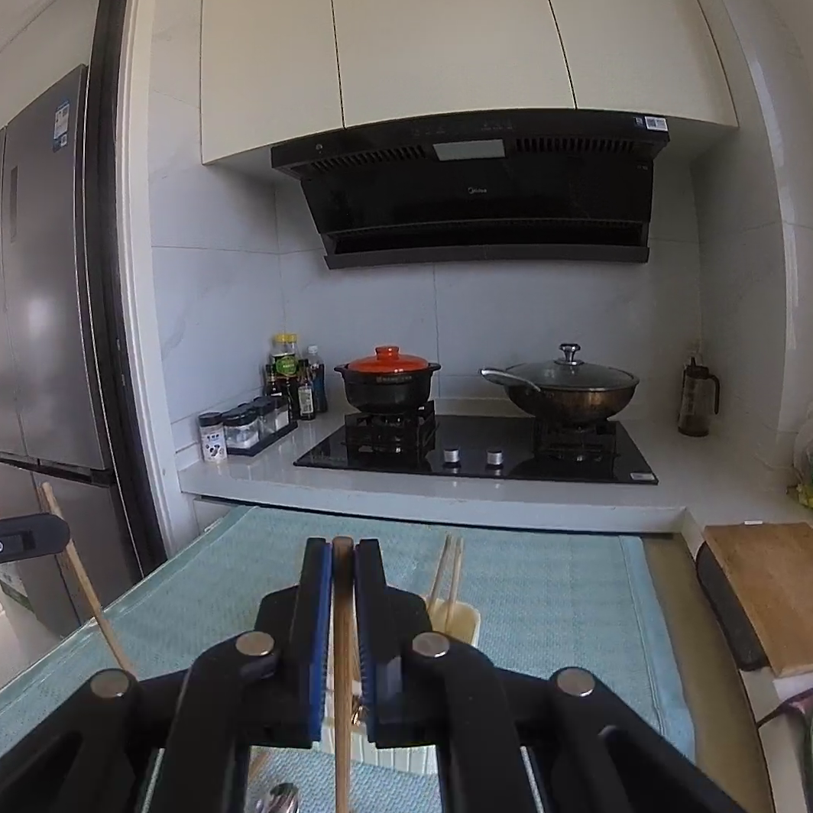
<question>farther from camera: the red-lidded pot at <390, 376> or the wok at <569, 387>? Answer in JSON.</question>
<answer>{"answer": "red-lidded pot"}</answer>
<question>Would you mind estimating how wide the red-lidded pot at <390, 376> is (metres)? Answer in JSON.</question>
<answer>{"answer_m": 0.203}</answer>
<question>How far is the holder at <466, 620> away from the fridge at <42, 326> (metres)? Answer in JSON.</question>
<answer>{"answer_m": 1.164}</answer>
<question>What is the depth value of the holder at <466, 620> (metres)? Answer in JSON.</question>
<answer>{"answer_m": 0.398}</answer>
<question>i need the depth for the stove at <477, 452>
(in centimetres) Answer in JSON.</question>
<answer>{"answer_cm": 98.0}</answer>
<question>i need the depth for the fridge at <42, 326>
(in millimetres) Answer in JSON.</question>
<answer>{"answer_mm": 1018}</answer>
